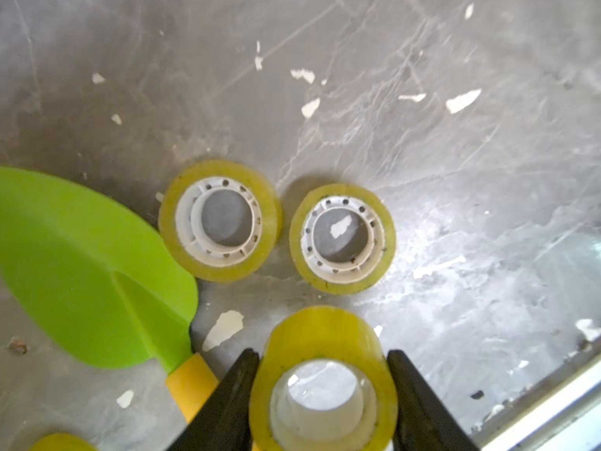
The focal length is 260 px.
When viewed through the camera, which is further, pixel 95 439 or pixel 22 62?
pixel 95 439

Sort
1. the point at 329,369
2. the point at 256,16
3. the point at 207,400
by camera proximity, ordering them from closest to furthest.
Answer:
the point at 207,400 < the point at 256,16 < the point at 329,369

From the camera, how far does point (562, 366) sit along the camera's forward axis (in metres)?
0.131

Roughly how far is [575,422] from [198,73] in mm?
256

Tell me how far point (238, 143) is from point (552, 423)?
215mm

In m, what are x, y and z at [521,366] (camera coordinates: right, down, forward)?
(0.119, 0.071, 0.132)

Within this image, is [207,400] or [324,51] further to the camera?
[324,51]

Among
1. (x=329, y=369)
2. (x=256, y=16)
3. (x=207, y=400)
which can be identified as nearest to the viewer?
(x=207, y=400)

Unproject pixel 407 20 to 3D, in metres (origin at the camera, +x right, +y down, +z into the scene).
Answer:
(0.048, -0.087, 0.111)

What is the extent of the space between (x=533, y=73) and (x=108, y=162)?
0.203 m

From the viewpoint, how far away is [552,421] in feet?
0.438

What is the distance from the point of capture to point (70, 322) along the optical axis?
0.131 m

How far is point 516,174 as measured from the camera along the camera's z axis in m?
0.118

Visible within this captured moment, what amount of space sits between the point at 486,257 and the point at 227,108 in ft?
0.472

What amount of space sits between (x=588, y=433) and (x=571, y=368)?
36 mm

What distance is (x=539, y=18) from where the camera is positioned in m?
0.108

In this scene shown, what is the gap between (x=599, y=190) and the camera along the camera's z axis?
0.384 ft

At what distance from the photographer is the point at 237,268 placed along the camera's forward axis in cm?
11.2

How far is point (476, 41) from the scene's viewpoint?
0.363ft

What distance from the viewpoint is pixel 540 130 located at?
4.51 inches

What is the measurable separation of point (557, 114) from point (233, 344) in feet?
0.627

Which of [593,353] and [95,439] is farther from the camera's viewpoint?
[95,439]

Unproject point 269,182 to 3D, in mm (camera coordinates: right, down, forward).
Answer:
(-14, -19, 125)
